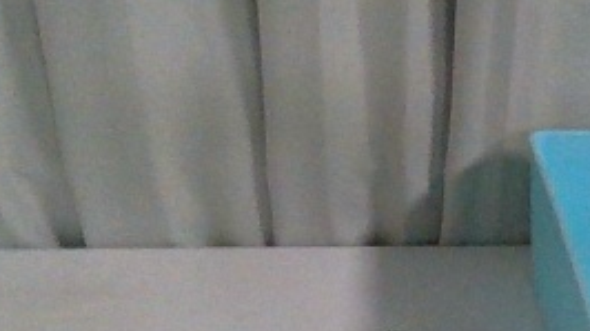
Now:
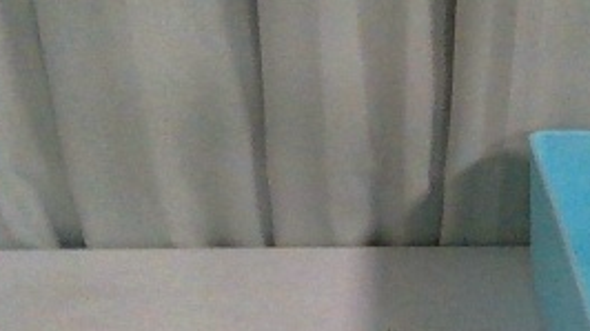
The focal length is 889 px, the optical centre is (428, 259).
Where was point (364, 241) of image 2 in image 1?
[364, 240]
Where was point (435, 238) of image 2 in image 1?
[435, 238]
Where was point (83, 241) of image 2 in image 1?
[82, 240]
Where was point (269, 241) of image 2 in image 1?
[269, 240]
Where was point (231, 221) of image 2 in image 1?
[231, 220]
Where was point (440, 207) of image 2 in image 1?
[439, 207]
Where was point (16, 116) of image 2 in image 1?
[15, 116]
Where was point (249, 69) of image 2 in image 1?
[249, 69]
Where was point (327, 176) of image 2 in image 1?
[326, 176]
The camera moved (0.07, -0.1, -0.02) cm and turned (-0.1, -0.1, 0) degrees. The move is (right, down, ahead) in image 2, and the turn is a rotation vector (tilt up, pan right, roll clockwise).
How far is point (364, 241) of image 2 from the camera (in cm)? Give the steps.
In image 1: (364, 240)
Lens distortion: small
Without the rotation = (364, 240) rotated by (0.1, 0.1, 0) degrees = (366, 238)
Disparity in y = 238 - 241 = -3 px, too small to triangulate
Estimated depth: about 64.4 cm
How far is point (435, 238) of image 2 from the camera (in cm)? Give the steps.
In image 1: (435, 238)
Lens distortion: small
Without the rotation = (435, 238) rotated by (0.1, 0.1, 0) degrees = (437, 236)
Disparity in x = 437 - 435 = 2 px, too small to triangulate
Estimated depth: about 64.6 cm
